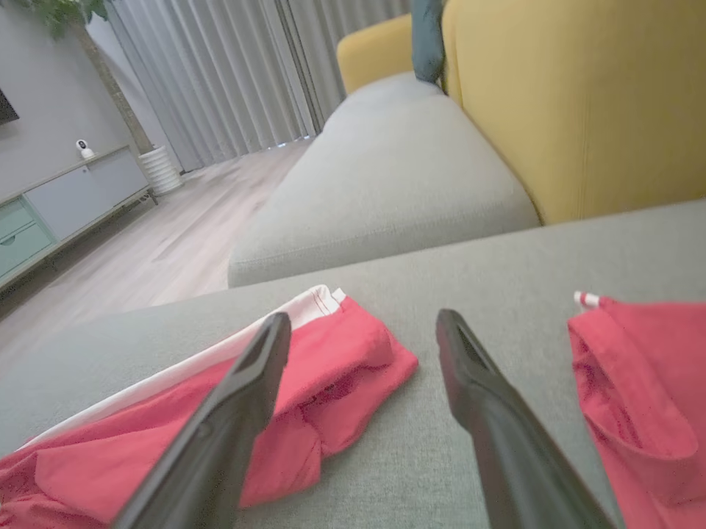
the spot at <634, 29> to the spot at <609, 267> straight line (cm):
27
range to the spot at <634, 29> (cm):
38
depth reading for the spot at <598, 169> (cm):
46
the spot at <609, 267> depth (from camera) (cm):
30
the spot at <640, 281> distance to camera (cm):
27
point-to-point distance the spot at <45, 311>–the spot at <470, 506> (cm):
218
